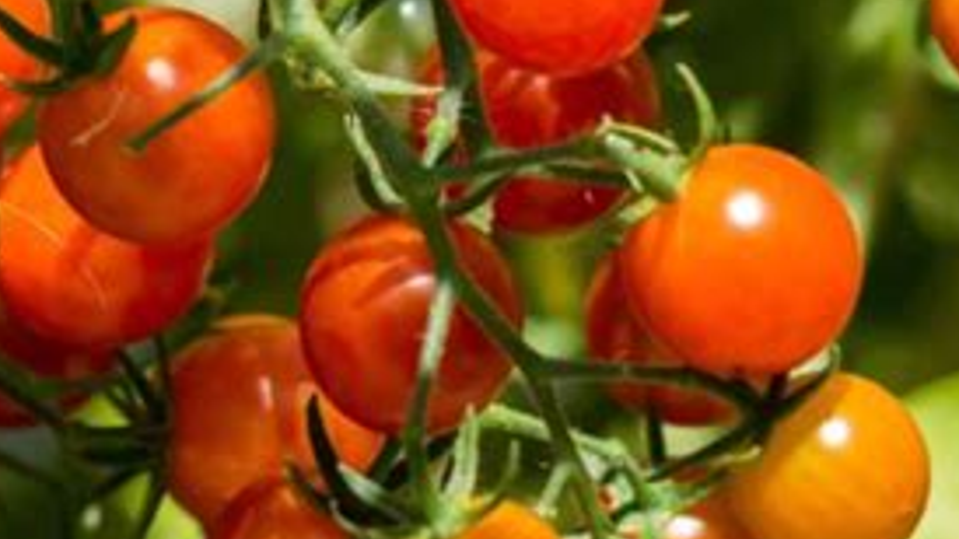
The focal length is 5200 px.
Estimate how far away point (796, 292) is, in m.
0.547
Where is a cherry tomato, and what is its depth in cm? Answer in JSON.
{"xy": [747, 264], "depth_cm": 54.0}
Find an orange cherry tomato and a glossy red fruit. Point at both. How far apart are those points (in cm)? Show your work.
Orange cherry tomato: pixel (176, 159), depth: about 53.6 cm
Glossy red fruit: pixel (551, 127), depth: about 56.8 cm
Gap in the image plane: about 4.0 cm
Depth gap = 56.8 - 53.6 = 3.2 cm
Distance = sqrt(gap in the image plane^2 + depth gap^2) = sqrt(4.0^2 + 3.2^2) = 5.1 cm
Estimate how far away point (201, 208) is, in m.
0.542
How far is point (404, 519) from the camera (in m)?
0.542
